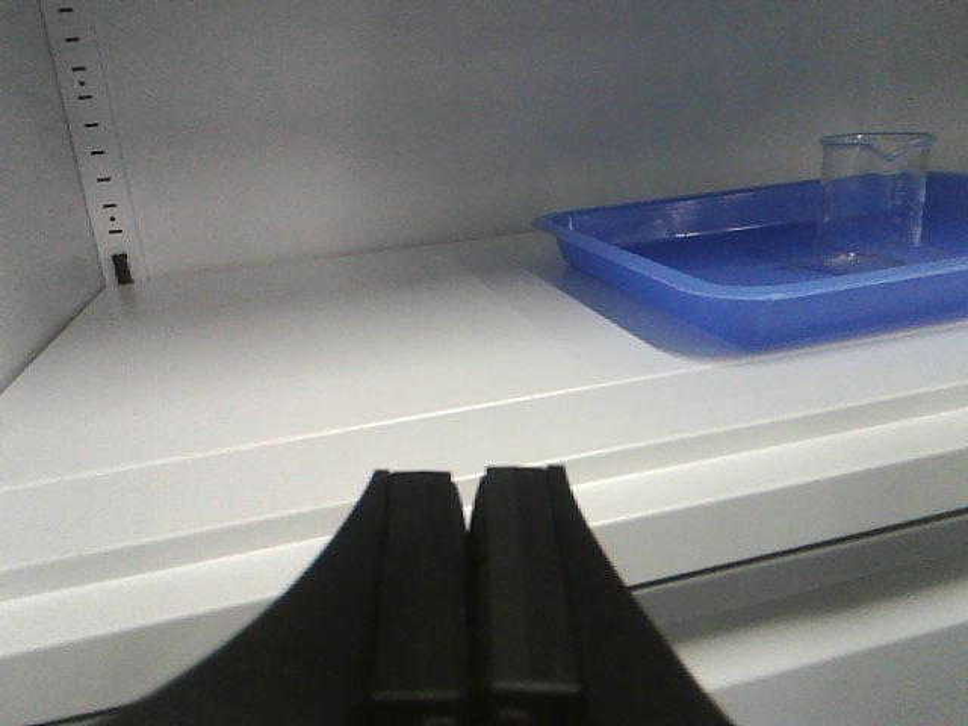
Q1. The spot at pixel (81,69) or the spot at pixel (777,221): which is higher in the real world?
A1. The spot at pixel (81,69).

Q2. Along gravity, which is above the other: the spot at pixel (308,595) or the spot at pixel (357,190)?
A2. The spot at pixel (308,595).

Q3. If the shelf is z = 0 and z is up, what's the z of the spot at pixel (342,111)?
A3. 3.9 inches.

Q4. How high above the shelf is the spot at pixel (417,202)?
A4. 0.9 inches.

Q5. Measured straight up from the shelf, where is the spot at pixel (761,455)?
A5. 0.0 inches.

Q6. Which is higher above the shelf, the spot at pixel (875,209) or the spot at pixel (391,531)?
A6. The spot at pixel (391,531).

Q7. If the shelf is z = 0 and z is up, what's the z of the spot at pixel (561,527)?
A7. 2.8 inches.

